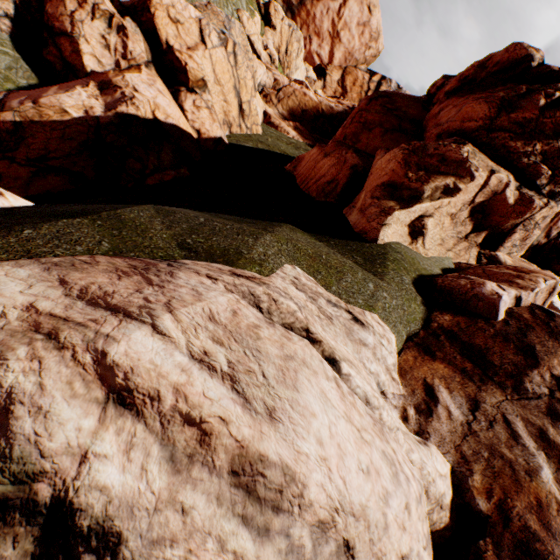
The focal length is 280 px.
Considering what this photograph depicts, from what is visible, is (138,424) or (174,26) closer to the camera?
(138,424)

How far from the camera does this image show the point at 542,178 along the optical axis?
25.9 feet

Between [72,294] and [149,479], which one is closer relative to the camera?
[149,479]

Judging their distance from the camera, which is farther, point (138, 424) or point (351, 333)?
point (351, 333)

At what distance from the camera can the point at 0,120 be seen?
38.3 ft

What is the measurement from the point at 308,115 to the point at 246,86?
43.0ft

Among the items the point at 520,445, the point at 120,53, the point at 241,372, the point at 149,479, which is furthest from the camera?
the point at 120,53

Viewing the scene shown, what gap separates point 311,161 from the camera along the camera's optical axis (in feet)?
45.5

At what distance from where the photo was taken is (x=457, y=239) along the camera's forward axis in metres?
8.62

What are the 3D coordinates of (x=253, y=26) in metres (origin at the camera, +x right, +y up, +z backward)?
(-3.40, 32.26, -35.66)

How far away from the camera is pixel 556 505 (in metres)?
3.10

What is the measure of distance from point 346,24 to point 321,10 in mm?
5100

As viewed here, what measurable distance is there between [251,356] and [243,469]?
0.69 m

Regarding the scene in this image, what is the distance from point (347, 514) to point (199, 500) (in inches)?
29.8

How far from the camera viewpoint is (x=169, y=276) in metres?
2.78

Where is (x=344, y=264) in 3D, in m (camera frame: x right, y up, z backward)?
(1.18, 0.28, -5.12)

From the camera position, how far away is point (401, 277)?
5414 millimetres

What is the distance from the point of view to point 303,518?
4.40 ft

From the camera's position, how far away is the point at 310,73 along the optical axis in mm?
49875

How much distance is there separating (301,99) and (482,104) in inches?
1156

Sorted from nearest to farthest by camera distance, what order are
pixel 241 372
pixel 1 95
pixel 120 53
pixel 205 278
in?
pixel 241 372 < pixel 205 278 < pixel 1 95 < pixel 120 53

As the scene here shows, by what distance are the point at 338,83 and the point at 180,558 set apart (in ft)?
220

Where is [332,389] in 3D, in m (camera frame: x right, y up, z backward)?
(0.38, -0.80, -2.04)
